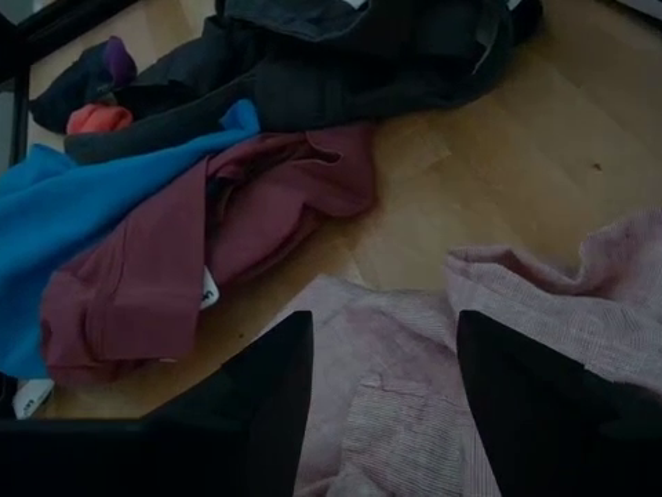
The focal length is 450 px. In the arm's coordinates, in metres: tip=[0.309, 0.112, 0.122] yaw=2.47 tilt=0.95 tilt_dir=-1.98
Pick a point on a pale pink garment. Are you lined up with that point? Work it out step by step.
Pale pink garment: pixel (661, 315)
Spot straight below the gripper: (438, 400)
Gap right in the picture ≈ 0.086 m
Gap up in the picture ≈ 0.025 m
Picture right, in the arm's axes = (cos(yaw), sin(yaw)) = (cos(2.47), sin(2.47)) = (-0.783, 0.622)
Picture up, in the arm's axes = (-sin(yaw), cos(yaw)) = (-0.622, -0.783)
Move = gap right × picture right + gap up × picture up = 0.086 × (-0.783, 0.622) + 0.025 × (-0.622, -0.783) = (-0.083, 0.034) m
New position = tip + move = (0.309, 0.112) + (-0.083, 0.034) = (0.226, 0.146) m
Distance to move = √((-0.083)² + 0.034²) = 0.090 m
Lined up (within 0.02 m)? 0.090 ≥ 0.02, so no
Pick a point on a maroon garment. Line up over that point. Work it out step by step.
Maroon garment: pixel (124, 294)
Spot straight below the gripper: (438, 400)
Gap right in the picture ≈ -0.149 m
Gap up in the picture ≈ 0.058 m
Picture right, in the arm's axes = (cos(yaw), sin(yaw)) = (cos(2.47), sin(2.47)) = (-0.783, 0.622)
Picture up, in the arm's axes = (-sin(yaw), cos(yaw)) = (-0.622, -0.783)
Move = gap right × picture right + gap up × picture up = -0.149 × (-0.783, 0.622) + 0.058 × (-0.622, -0.783) = (0.081, -0.138) m
New position = tip + move = (0.309, 0.112) + (0.081, -0.138) = (0.390, -0.026) m
Distance to move = √(0.081² + (-0.138)²) = 0.160 m
Lined up to begin with (within 0.02 m)? 0.160 ≥ 0.02, so no
